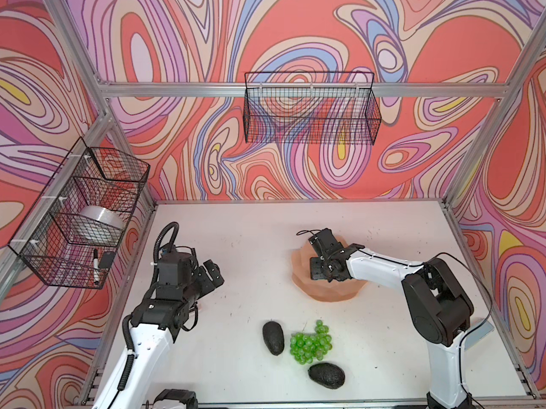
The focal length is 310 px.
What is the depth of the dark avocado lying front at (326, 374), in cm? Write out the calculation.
Edges: (310, 366), (343, 382)
Real span ≈ 8.9 cm
Apparent span = √((343 − 310)² + (382 − 366)²) = 37 px
Distance from the camera = focal length × real span / apparent span = 310 × 8.9 / 37 = 74.6 cm
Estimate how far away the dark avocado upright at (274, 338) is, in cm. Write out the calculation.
Edges: (269, 320), (278, 356)
Real span ≈ 9.6 cm
Apparent span = √((278 − 269)² + (356 − 320)²) = 37 px
Distance from the camera = focal length × real span / apparent span = 310 × 9.6 / 37 = 80.4 cm
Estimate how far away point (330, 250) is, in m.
0.800
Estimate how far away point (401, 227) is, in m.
1.162
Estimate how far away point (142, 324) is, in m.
0.528
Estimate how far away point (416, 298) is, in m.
0.539
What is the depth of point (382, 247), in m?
1.103
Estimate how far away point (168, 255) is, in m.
0.623
